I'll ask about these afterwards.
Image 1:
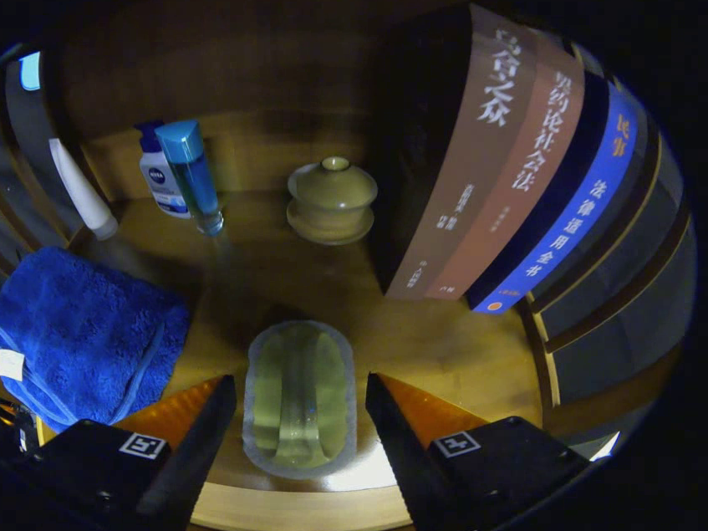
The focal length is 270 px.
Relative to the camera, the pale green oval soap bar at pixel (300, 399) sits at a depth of 0.133 m.
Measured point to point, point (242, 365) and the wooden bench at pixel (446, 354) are 0.166 m apart.
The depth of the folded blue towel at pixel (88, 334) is 0.111 m.
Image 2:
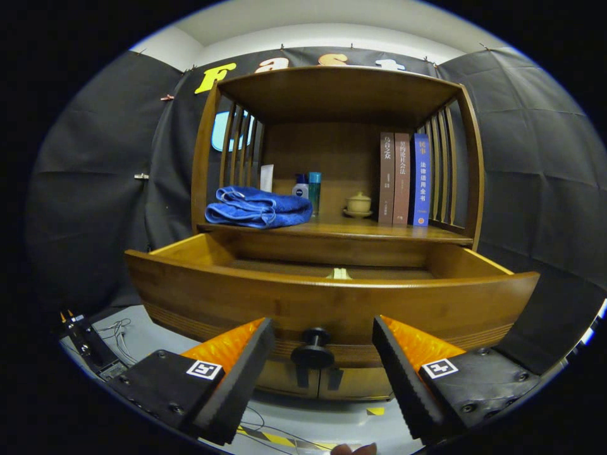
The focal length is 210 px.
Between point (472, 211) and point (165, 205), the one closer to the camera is point (472, 211).
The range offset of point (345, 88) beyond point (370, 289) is 0.229 m.
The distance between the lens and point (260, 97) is 0.434 m.
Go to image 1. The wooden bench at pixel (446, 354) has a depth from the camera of 0.213 m.
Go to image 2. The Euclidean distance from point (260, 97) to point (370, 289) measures 0.561 m.
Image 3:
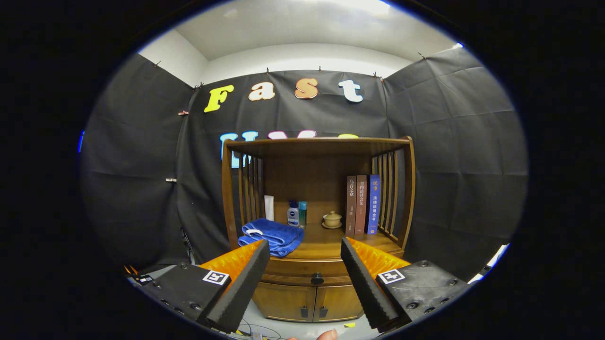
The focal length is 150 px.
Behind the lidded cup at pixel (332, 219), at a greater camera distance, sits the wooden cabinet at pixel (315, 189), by 0.101 m.
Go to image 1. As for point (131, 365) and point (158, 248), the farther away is point (158, 248).
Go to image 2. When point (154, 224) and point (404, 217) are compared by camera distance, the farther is point (154, 224).
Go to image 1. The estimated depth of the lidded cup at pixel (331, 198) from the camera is 0.226 m.
